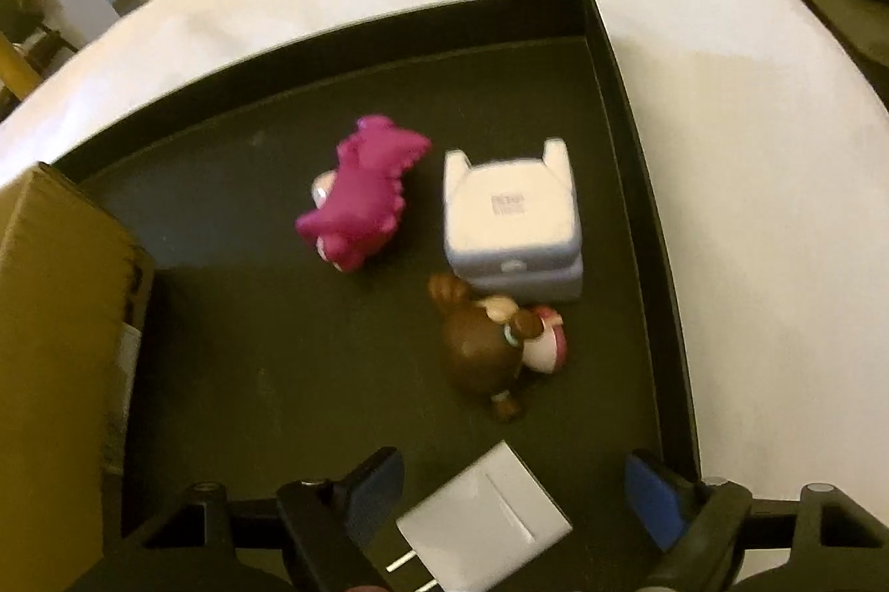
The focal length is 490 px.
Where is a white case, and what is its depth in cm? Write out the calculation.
Pixel: (513, 219)
Opposite edges: (443, 234), (579, 217)
Size in pixels = sqrt((579 - 443)^2 + (234 - 217)^2) = 137 px
Physical size ≈ 4.2 cm
Distance = focal length * physical size / size in pixels = 490 * 4.2 / 137 = 15.0 cm
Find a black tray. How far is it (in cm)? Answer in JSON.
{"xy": [638, 166], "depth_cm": 16.4}
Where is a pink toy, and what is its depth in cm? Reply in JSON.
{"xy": [366, 193], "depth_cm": 17.4}
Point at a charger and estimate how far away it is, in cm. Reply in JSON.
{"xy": [486, 529], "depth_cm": 14.3}
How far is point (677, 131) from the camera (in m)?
0.201
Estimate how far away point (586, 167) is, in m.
0.198
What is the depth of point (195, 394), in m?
0.186
